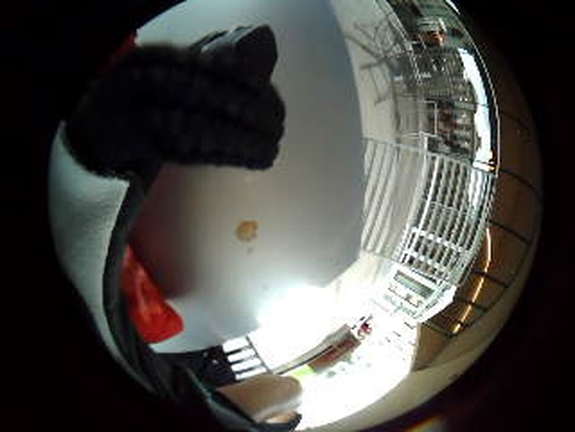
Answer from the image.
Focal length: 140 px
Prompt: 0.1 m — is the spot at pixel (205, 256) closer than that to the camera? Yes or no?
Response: yes

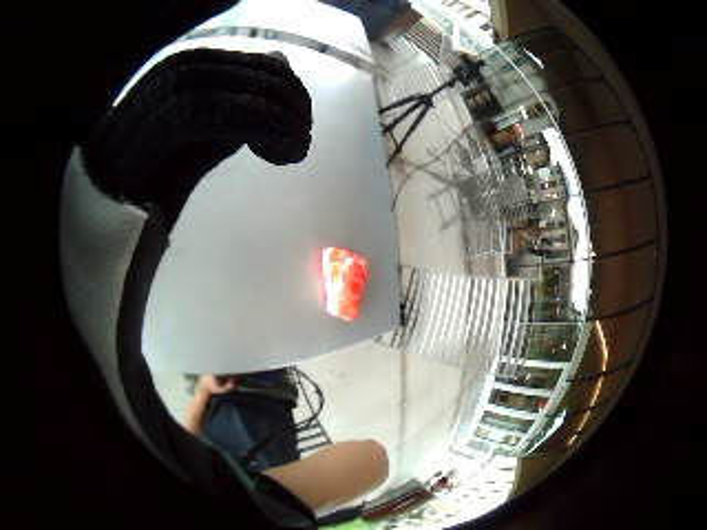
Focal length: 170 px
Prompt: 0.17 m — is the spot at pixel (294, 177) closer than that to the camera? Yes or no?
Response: no

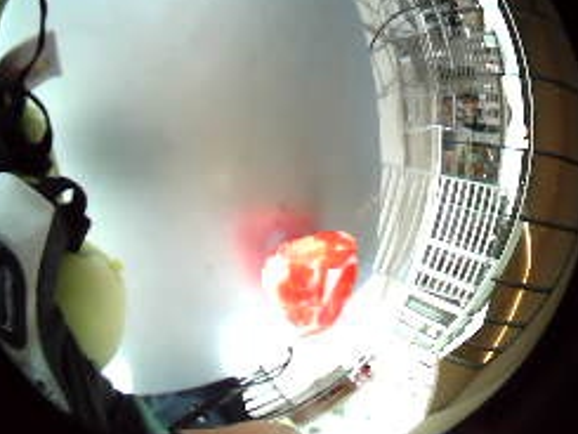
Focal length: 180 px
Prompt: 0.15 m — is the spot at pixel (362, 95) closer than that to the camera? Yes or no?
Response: no

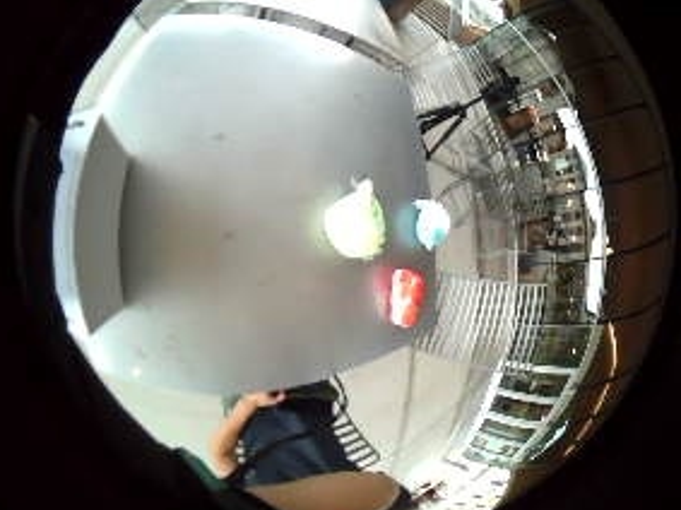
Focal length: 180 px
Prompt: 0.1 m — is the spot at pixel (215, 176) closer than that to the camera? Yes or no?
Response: no

